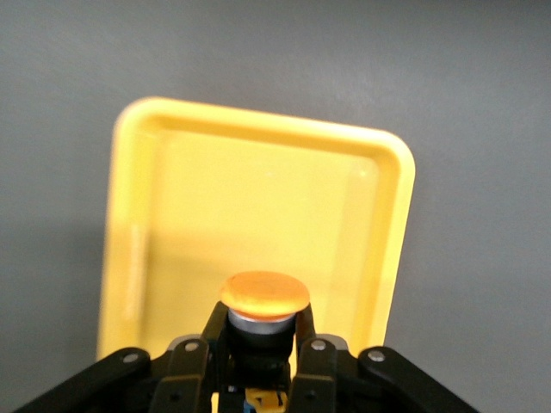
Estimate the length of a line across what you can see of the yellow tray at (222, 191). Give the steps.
Actual size ≈ 26.7 cm
Edge pixels: (107, 225), (400, 248)
Size in the image = √((400 - 107)² + (248 - 225)²) = 294 px
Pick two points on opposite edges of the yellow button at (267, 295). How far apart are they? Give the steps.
Actual size ≈ 3.8 cm
Edge pixels: (220, 291), (309, 300)
Size in the image = √((309 - 220)² + (300 - 291)²) = 89 px
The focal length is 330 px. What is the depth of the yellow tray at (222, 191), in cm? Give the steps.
Distance from the camera = focal length · actual size / size in the image = 330 · 26.7 / 294 = 30.0 cm
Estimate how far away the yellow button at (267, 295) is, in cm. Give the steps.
Distance from the camera = focal length · actual size / size in the image = 330 · 3.8 / 89 = 14.1 cm
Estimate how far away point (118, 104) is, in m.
0.312
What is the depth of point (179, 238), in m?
0.325
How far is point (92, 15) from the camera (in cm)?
30.2
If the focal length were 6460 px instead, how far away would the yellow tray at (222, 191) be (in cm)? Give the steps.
Distance from the camera = focal length · actual size / size in the image = 6460 · 26.7 / 294 = 586.7 cm
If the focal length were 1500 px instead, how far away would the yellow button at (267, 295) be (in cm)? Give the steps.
Distance from the camera = focal length · actual size / size in the image = 1500 · 3.8 / 89 = 64.0 cm
